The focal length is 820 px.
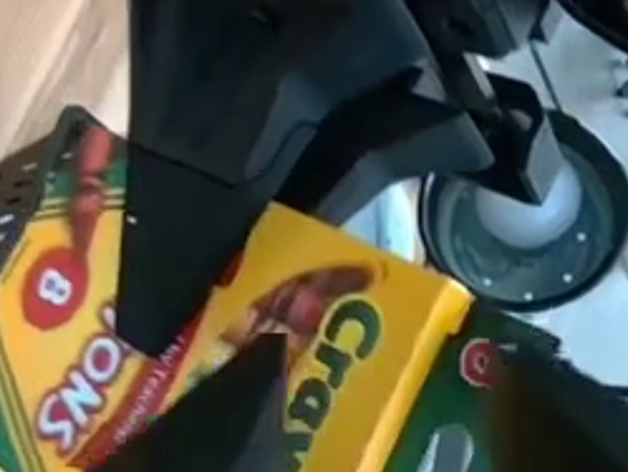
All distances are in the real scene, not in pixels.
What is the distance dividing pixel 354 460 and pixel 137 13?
91 millimetres

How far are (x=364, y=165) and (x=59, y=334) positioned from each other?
0.163m

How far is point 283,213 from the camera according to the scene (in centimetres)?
14.5

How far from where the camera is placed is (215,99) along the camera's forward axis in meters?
0.149

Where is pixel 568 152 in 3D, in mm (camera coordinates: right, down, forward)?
(138, -45, 443)

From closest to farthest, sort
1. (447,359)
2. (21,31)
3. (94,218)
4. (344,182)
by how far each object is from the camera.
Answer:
(447,359), (344,182), (94,218), (21,31)

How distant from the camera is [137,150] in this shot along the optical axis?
6.10 inches

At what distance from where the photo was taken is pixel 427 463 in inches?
4.80

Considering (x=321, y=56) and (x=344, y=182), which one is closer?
(x=321, y=56)

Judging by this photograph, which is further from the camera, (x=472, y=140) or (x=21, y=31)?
(x=21, y=31)

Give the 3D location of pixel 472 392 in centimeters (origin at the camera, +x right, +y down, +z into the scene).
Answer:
(2.4, 2.3, 12.4)

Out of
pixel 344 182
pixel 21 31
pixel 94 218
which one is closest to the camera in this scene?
pixel 344 182

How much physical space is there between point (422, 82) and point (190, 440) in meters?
0.111

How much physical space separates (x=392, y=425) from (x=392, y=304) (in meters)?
0.018

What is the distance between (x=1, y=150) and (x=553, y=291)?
0.923ft

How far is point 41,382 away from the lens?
28.6 centimetres

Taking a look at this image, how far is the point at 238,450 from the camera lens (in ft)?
0.237

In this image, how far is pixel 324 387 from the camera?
12.8 cm

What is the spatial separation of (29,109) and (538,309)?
0.876 feet

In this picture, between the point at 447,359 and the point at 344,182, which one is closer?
the point at 447,359

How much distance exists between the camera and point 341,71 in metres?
0.144

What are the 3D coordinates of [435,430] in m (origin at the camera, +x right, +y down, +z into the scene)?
(0.018, 0.029, 0.123)

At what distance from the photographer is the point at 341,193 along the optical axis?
6.62 inches
